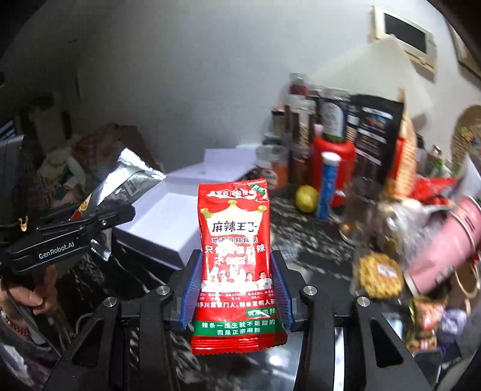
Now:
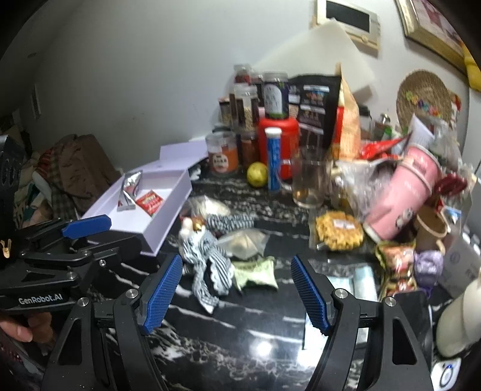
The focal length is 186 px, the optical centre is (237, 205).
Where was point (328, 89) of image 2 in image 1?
[389, 116]
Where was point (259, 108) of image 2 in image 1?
[315, 125]
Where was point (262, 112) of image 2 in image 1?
[318, 130]
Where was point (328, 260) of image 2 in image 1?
hidden
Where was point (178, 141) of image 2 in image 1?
[224, 146]
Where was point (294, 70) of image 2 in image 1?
[353, 87]
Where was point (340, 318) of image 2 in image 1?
on the gripper
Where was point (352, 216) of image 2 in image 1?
[396, 262]
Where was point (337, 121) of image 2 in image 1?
[396, 154]
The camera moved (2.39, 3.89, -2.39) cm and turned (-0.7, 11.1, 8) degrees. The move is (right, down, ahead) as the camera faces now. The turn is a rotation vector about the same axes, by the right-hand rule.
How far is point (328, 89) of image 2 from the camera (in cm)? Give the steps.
Match in image 1: (389, 116)
Lens distortion: too large to triangulate
Estimated depth ≈ 31.2 cm
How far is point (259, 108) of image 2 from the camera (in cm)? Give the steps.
Match in image 1: (315, 125)
Lens distortion: too large to triangulate
Estimated depth ≈ 44.1 cm
